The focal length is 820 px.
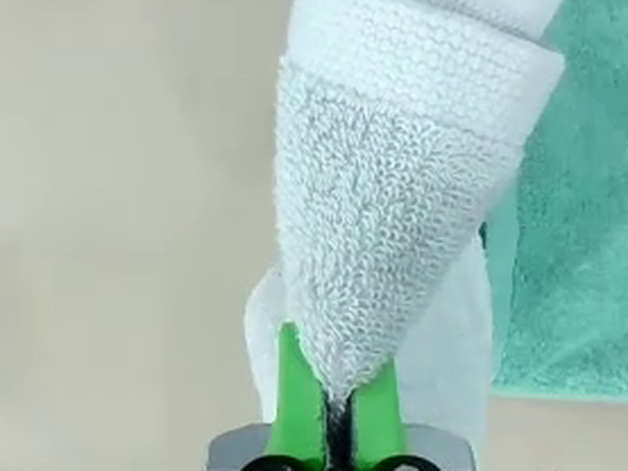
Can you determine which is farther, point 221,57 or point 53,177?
point 53,177

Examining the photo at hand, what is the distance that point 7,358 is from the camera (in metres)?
0.493

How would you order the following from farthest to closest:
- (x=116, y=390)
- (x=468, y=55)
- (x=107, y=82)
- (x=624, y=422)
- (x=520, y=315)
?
(x=116, y=390) > (x=107, y=82) > (x=624, y=422) > (x=520, y=315) > (x=468, y=55)

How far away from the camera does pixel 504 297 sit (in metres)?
0.322

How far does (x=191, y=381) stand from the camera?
0.451m

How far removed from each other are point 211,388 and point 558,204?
8.70 inches

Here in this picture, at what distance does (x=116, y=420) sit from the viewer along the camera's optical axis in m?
0.477

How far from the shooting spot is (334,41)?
0.124 meters

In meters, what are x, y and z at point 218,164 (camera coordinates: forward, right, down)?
(0.406, -0.047, -0.035)

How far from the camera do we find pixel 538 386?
0.350 m

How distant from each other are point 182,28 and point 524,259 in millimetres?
199

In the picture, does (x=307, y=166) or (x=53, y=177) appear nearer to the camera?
(x=307, y=166)

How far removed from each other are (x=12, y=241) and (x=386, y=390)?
1.254 ft

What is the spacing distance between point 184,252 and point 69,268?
0.078 m

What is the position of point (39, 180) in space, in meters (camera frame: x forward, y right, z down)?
(0.445, -0.154, -0.030)

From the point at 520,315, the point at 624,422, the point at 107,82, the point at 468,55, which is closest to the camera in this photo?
the point at 468,55

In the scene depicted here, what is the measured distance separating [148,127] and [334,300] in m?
0.300

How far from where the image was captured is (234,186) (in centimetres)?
40.7

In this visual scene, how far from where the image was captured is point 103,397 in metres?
0.476

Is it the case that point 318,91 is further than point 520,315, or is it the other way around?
point 520,315

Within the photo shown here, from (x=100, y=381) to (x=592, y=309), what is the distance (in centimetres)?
28.8

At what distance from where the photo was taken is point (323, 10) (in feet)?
0.407

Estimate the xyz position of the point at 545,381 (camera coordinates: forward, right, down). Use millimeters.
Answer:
(346, 100, 65)
